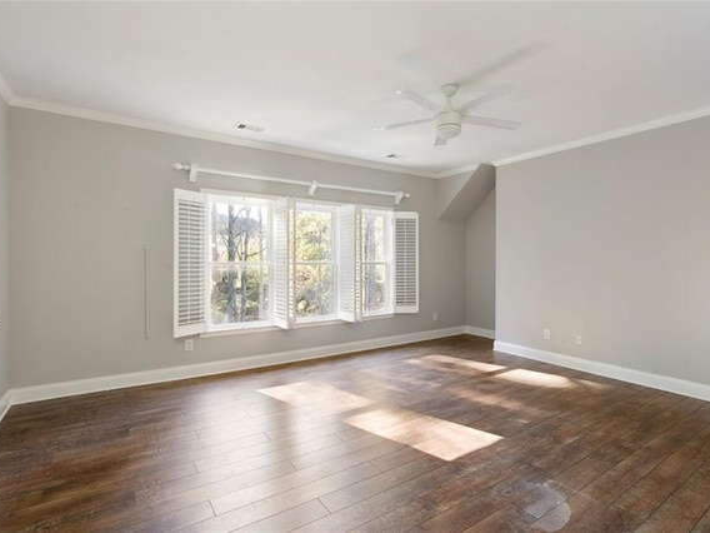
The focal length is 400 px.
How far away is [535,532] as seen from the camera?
1.87 metres

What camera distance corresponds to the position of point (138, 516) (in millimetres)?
2028

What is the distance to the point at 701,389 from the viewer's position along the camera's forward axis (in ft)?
12.1

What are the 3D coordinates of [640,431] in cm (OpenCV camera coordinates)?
(218, 125, 299)

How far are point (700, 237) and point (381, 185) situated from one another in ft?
12.4

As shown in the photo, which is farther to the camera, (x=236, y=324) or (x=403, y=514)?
(x=236, y=324)

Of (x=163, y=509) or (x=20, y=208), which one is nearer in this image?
(x=163, y=509)

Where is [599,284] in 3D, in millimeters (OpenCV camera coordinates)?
(2785, 206, 4476)

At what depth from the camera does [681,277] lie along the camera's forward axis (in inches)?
151

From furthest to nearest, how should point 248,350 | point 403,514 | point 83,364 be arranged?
point 248,350 → point 83,364 → point 403,514

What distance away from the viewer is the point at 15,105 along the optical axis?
11.7 ft

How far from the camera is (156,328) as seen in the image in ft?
13.9

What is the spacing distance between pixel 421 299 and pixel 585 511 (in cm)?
444

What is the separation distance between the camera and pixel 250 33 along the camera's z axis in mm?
2491

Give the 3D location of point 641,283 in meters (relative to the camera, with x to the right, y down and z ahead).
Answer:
(3.01, 0.18, 4.11)

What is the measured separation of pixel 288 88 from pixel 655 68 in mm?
2784

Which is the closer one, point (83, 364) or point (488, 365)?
point (83, 364)

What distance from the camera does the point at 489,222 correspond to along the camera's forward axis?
21.6ft

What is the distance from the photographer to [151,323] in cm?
420

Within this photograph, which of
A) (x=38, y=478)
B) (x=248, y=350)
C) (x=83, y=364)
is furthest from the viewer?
(x=248, y=350)

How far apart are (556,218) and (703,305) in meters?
1.72

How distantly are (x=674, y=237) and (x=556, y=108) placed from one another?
5.77 feet

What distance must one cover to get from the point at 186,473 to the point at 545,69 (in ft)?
12.0
